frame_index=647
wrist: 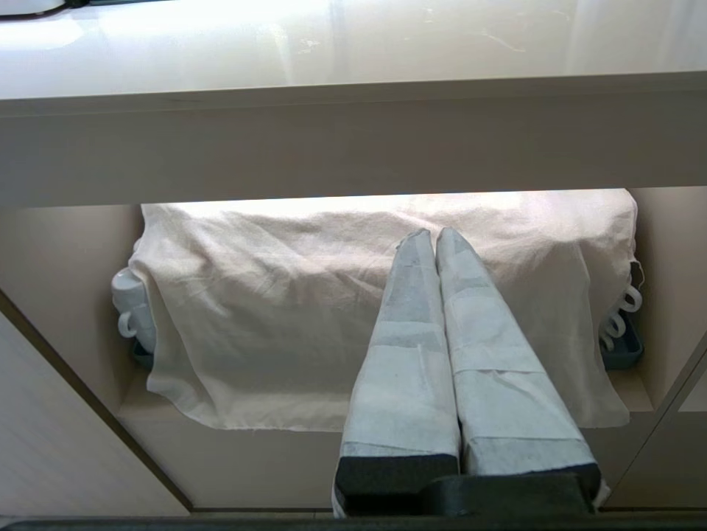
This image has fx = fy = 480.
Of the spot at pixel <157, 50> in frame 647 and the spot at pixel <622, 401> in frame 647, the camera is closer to the spot at pixel <157, 50> in frame 647.
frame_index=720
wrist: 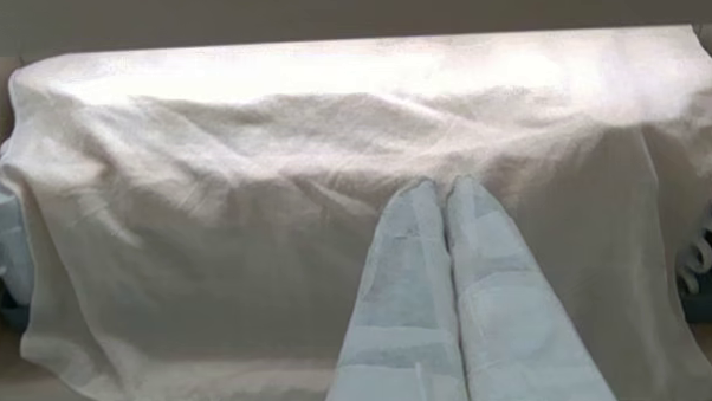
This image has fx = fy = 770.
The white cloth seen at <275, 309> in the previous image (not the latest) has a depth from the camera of 72.3 centimetres.
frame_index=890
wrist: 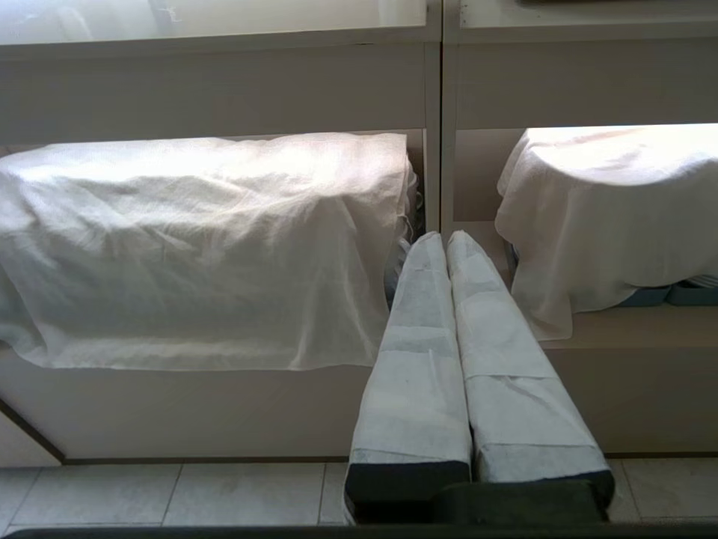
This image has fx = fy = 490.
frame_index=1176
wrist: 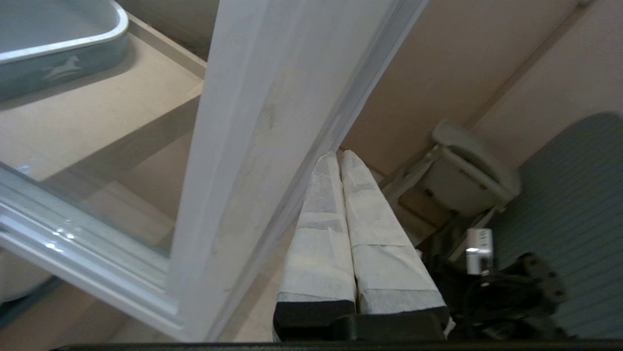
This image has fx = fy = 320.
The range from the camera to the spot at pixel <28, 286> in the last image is 66.8 centimetres.
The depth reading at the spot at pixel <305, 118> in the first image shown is 39.1 centimetres.
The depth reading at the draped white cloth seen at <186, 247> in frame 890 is 83.0 centimetres.
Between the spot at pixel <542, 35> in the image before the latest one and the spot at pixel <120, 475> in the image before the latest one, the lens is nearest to the spot at pixel <542, 35> in the image before the latest one.
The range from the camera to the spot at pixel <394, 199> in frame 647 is 73.8 centimetres.
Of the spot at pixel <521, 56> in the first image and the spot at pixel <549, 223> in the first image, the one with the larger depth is the spot at pixel <549, 223> in the first image.
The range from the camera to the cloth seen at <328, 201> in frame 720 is 77.6 centimetres.
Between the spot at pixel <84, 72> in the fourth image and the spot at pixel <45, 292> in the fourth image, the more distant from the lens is the spot at pixel <45, 292> in the fourth image.
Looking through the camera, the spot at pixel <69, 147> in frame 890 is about 96.8 centimetres away.
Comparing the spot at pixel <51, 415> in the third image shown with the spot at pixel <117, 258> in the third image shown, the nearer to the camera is the spot at pixel <117, 258> in the third image shown.
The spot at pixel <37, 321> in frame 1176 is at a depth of 69.5 centimetres.
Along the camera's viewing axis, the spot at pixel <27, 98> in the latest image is 45.7 centimetres out.
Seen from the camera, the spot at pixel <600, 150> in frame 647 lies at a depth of 39.0 centimetres.
